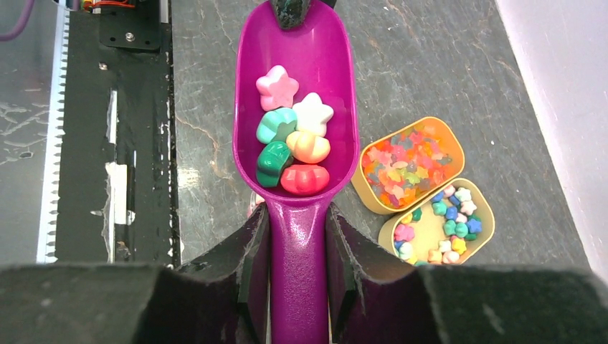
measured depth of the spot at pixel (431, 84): 0.568 meters
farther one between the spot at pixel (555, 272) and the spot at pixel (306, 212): the spot at pixel (306, 212)
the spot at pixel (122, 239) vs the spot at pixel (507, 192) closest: the spot at pixel (122, 239)
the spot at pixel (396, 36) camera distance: 0.573 meters
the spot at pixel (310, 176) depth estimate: 0.138 meters
